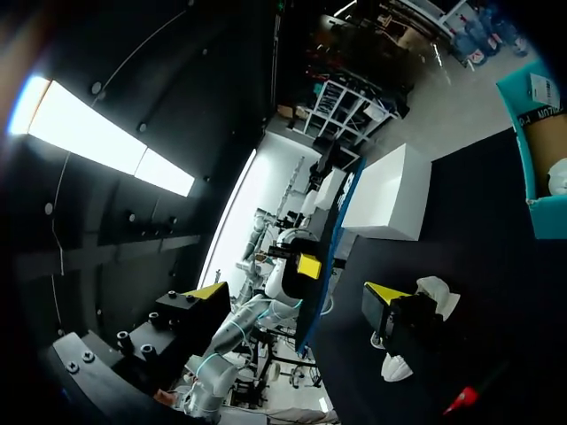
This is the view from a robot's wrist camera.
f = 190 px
Answer this for the image: the point at (228, 258) closer to the camera than the point at (296, 85)?
a. No
b. Yes
=> a.
Quick one: depth of the point at (203, 255)?
a. 126 cm
b. 865 cm
c. 455 cm
d. 239 cm
=> c.
How far into the scene is the point at (344, 241), counting from the camera?
a. 211 cm
b. 111 cm
=> b.
Estimate the distance that separates the point at (270, 124) and the point at (203, 255).
a. 773 cm
b. 222 cm
c. 415 cm
=> c.
Going by depth from the camera, is the point at (270, 124) the nearer one relative to the point at (360, 74)?
a. Yes
b. No
=> b.
